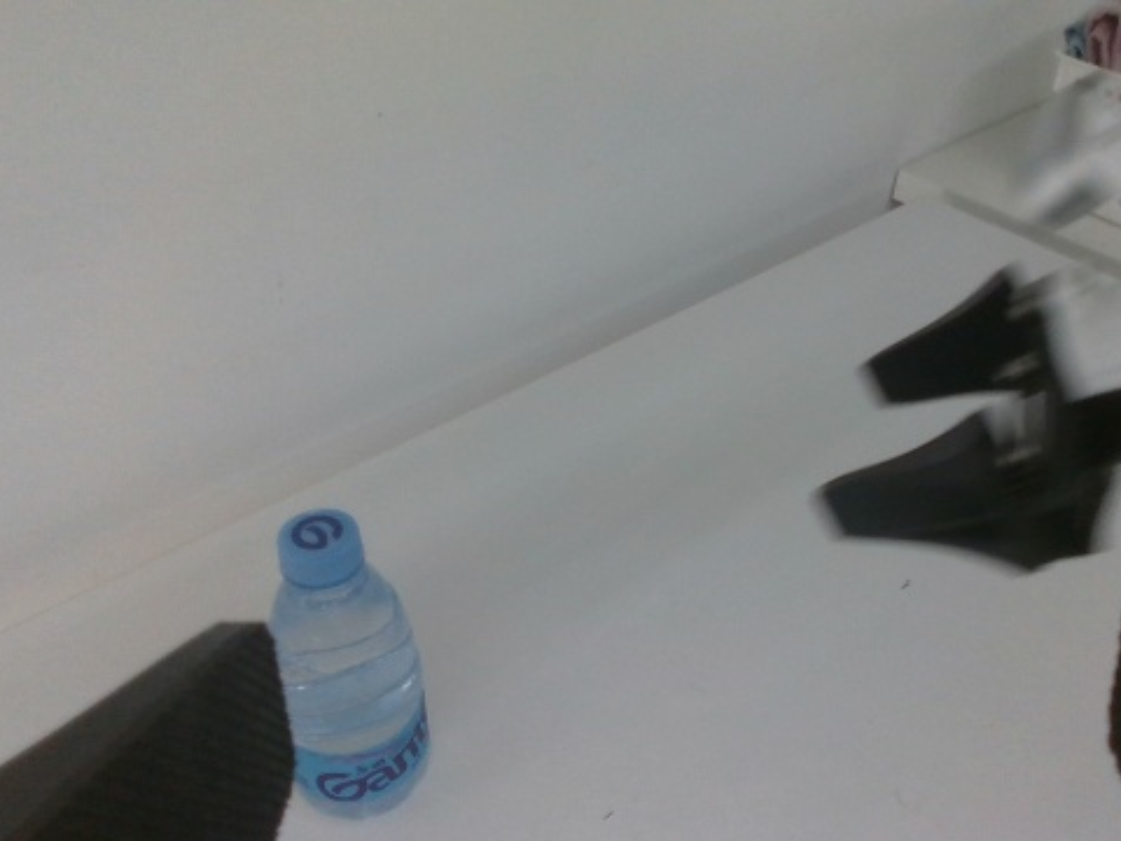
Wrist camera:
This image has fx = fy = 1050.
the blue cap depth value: 411 millimetres
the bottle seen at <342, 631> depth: 430 millimetres
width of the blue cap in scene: 31 millimetres
